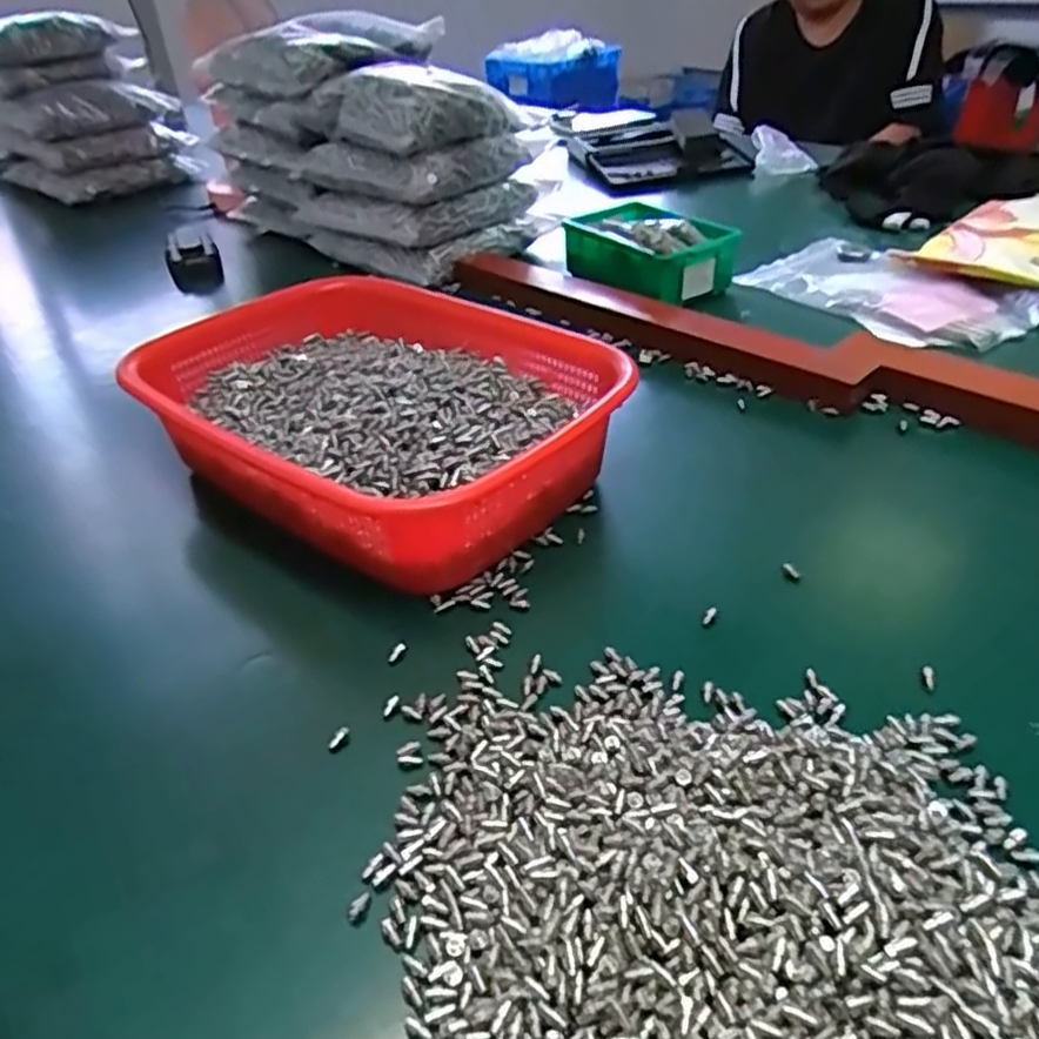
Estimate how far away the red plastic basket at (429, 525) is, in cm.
48.4
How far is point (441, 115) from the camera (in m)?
0.72
